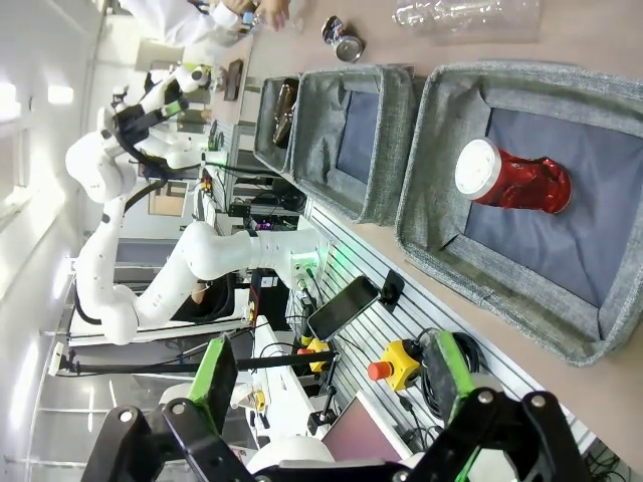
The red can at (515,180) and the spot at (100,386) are 147.2 inches apart.
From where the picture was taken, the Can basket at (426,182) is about 16.8 inches away.
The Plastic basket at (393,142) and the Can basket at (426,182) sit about 3.0 inches from each other.
